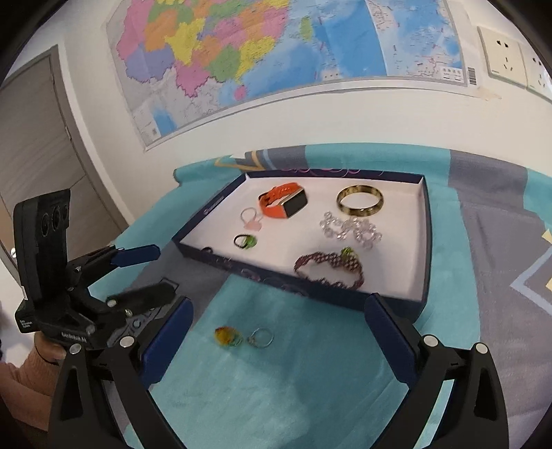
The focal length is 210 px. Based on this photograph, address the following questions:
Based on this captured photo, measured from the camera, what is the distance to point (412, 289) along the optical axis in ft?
0.491

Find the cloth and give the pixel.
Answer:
[293, 380]

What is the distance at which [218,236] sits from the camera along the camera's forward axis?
29.0cm

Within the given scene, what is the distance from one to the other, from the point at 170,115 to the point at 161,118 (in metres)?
0.047

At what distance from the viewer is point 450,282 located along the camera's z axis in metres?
0.139

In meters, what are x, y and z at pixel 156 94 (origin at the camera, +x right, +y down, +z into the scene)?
(-0.347, -0.411, 0.425)

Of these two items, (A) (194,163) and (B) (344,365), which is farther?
(A) (194,163)

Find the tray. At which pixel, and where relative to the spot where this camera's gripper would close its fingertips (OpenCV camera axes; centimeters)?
[426, 242], offset (13.4, -3.3, 2.8)

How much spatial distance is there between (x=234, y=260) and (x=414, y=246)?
0.181 meters

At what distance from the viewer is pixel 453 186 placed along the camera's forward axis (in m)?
0.244

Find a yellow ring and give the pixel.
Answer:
(226,336)

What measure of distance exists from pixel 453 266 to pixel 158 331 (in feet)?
0.755

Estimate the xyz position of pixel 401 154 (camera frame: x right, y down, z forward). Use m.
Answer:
(0.193, -0.131, 0.272)

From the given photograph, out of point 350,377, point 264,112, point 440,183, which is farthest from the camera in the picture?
point 264,112

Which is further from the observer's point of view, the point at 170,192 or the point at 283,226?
the point at 170,192

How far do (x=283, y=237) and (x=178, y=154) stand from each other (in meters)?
0.504

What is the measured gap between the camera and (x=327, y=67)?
9.78 inches

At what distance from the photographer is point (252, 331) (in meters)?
0.169

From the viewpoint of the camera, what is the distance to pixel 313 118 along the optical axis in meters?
0.325

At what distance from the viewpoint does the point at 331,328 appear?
0.498 ft
